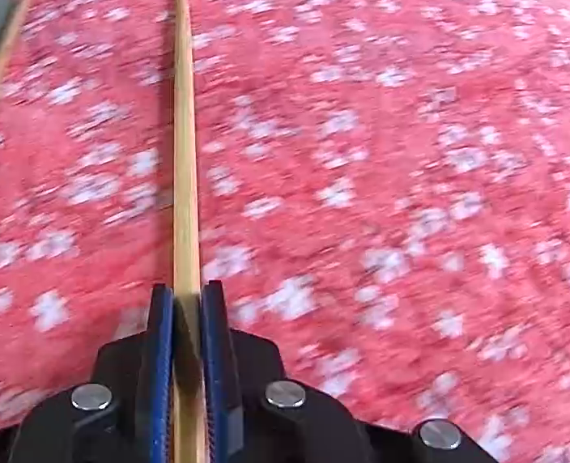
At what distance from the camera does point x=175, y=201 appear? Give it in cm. About 15.0 centimetres
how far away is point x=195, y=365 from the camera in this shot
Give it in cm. About 12.2 centimetres
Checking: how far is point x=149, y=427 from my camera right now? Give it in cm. About 7.5 centimetres
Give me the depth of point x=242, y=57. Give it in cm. About 19.7 centimetres
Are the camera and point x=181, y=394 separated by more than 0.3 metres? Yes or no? No
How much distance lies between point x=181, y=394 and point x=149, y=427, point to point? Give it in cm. About 4.4 centimetres
